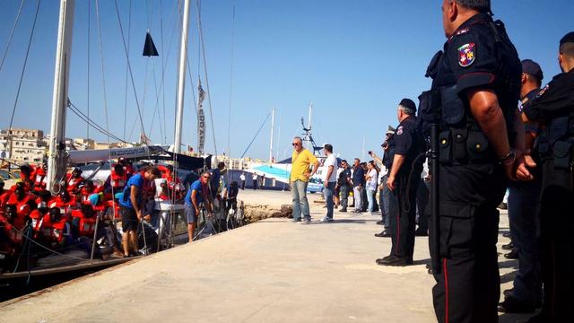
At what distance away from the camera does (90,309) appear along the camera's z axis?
2.99 meters

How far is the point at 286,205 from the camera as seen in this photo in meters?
12.7

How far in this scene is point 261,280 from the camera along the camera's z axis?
3.97m

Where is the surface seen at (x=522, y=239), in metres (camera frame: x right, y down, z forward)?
(1.70, 0.56, 3.29)

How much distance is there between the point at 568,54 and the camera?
298 centimetres

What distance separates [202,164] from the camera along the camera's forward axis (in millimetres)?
14172

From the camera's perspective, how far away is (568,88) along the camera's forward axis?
111 inches

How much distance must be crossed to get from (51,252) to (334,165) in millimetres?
6209

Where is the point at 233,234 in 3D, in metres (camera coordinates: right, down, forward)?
(-0.86, 1.18, 7.36)

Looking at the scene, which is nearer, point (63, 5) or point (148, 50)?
point (63, 5)

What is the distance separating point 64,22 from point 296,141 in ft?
17.2

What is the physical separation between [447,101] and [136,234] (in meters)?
6.68

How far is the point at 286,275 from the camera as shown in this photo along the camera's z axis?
4.18m

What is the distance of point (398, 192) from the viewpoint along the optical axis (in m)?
4.96

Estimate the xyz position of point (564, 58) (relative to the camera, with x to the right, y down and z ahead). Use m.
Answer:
(1.82, -0.67, 3.00)

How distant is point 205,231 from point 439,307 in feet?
28.2

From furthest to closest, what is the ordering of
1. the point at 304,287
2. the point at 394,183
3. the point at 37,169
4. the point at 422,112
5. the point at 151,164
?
1. the point at 151,164
2. the point at 37,169
3. the point at 394,183
4. the point at 304,287
5. the point at 422,112

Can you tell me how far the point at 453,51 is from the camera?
8.11 feet

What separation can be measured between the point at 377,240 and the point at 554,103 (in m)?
4.54

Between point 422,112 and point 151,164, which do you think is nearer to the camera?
point 422,112

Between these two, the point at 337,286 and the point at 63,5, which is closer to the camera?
the point at 337,286

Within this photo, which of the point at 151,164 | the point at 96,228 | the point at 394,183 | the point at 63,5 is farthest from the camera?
the point at 151,164

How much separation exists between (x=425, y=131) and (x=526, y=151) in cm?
55
